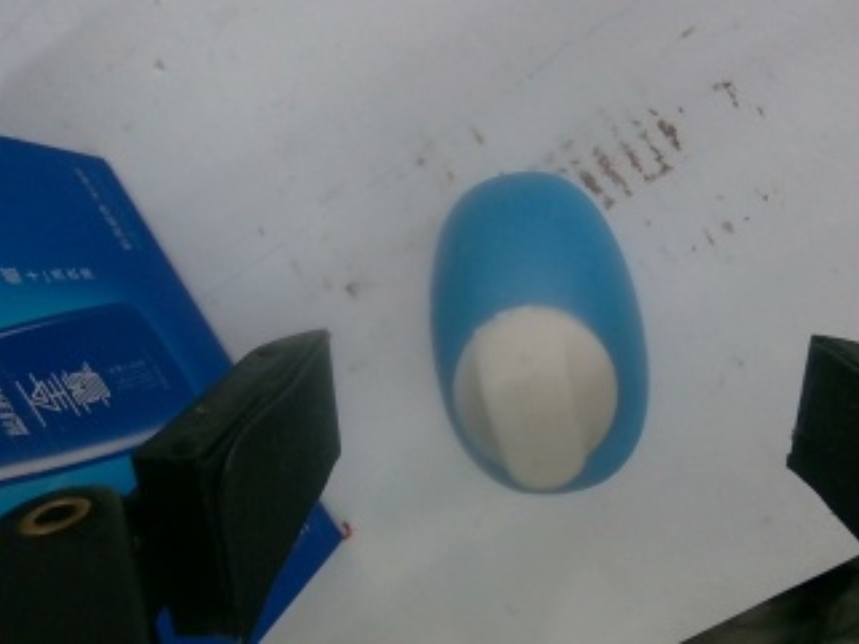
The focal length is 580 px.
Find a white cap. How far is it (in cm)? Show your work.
Position in the image: (535, 379)
Endpoints: (473, 339), (596, 443)
Size in pixels = sqrt((596 - 473)^2 + (443 - 339)^2) = 161 px
True size ≈ 3.1 cm
Depth = focal length * true size / size in pixels = 580 * 3.1 / 161 = 11.2 cm
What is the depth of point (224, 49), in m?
0.301
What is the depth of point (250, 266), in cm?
31.3
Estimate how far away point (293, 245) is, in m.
0.310
